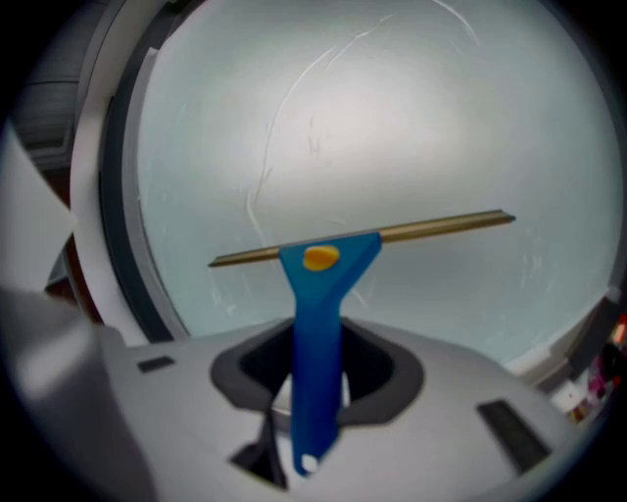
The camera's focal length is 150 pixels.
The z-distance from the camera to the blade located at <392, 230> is 12.2 centimetres.
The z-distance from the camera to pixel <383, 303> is 14.5 centimetres.
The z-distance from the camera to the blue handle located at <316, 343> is 7.7 centimetres.
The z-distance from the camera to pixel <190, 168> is 16.8 centimetres.
